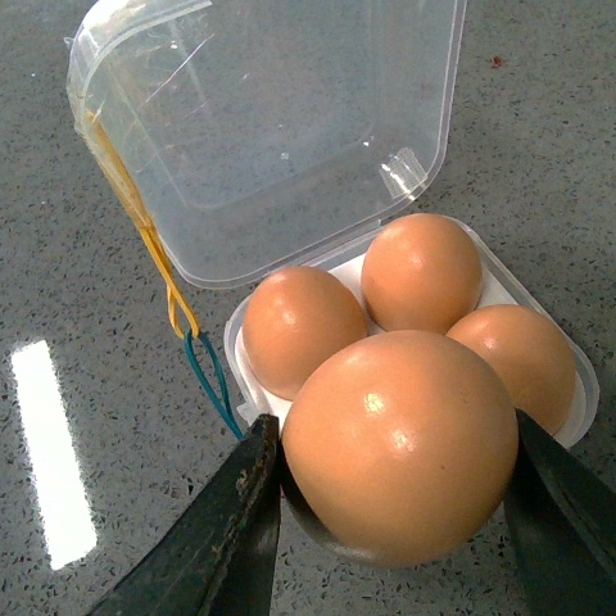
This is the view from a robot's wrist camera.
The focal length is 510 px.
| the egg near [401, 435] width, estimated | 3.8 centimetres |
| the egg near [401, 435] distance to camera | 7.8 centimetres |
